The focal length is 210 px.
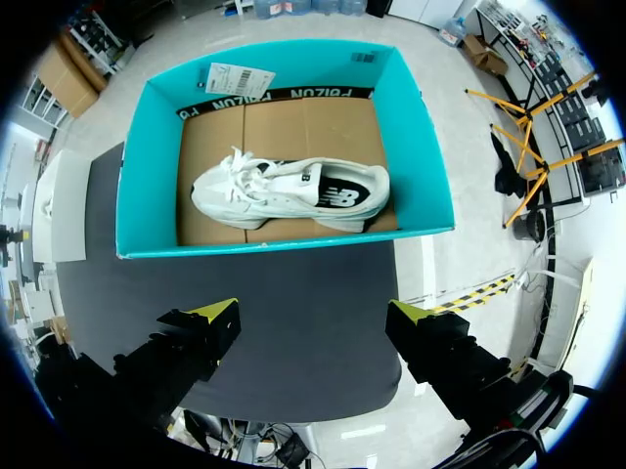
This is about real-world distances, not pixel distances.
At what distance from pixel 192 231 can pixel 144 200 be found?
0.359ft

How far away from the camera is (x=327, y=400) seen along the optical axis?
12.45 inches

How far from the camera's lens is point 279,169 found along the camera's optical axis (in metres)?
0.24

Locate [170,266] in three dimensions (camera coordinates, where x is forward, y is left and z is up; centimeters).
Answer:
(32.2, 27.5, -6.8)

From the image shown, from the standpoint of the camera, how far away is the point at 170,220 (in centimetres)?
30.1

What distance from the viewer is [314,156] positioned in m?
0.34

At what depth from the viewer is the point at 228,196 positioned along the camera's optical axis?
250mm

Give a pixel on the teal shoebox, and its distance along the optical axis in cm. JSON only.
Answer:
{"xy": [148, 166], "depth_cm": 23.4}

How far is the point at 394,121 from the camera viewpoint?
0.28 meters

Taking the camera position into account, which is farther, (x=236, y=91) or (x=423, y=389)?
(x=423, y=389)

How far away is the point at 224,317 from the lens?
8.3 centimetres

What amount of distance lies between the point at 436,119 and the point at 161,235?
171.4 centimetres

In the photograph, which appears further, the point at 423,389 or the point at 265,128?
the point at 423,389

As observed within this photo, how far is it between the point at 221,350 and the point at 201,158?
35.7cm

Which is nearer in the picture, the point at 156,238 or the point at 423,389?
the point at 156,238

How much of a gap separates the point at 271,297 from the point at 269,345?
0.09 meters

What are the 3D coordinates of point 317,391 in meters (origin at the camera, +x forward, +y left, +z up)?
(0.317, -0.005, -0.316)

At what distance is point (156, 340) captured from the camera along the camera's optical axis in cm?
4.8
